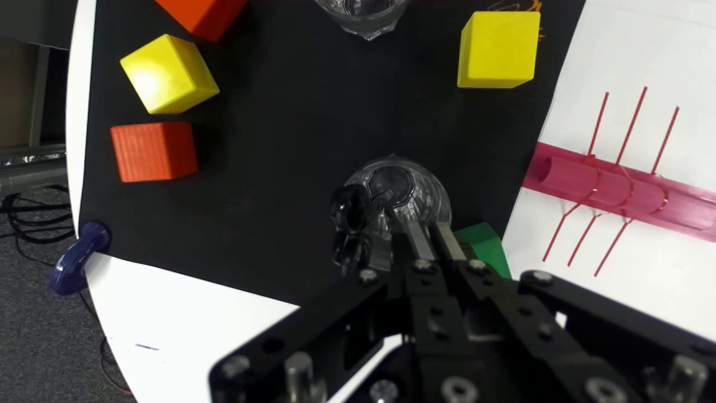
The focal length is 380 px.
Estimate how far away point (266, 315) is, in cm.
42.2
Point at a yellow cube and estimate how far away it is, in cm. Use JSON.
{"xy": [165, 68], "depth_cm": 32.0}
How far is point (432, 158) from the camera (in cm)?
36.8
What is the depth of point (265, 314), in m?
0.422
